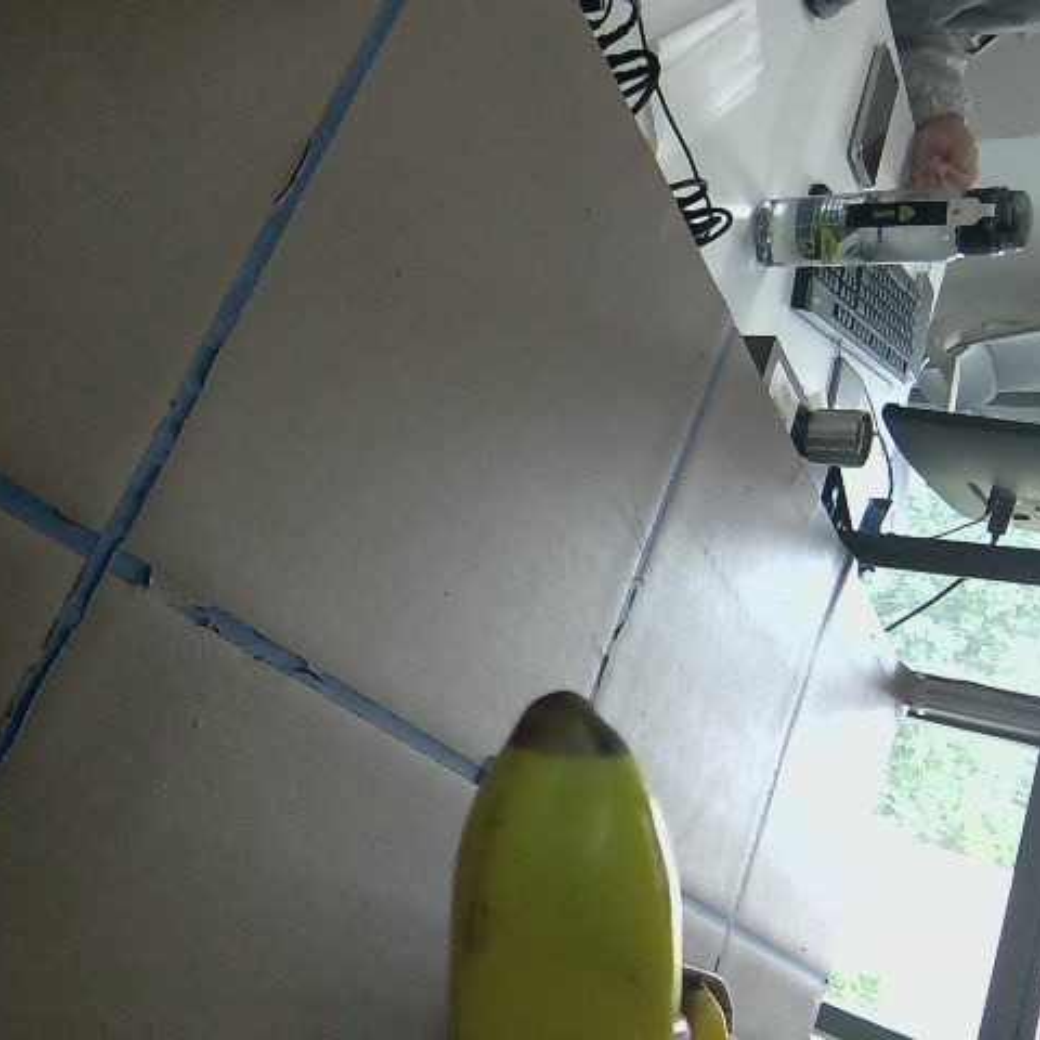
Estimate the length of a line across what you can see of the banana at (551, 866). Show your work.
True span ≈ 3.2 cm
Opposite edges: (456, 866), (670, 866)
Span in pixels = 670 - 456 = 214 px
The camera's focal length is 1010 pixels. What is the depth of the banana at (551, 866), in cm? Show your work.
Distance = focal length × true span / span in pixels = 1010 × 3.2 / 214 = 15.1 cm
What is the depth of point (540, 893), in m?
0.14
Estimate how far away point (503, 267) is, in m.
0.54
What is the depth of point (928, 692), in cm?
133.4
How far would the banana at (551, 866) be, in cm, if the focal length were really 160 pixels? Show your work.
Distance = focal length × true span / span in pixels = 160 × 3.2 / 214 = 2.4 cm
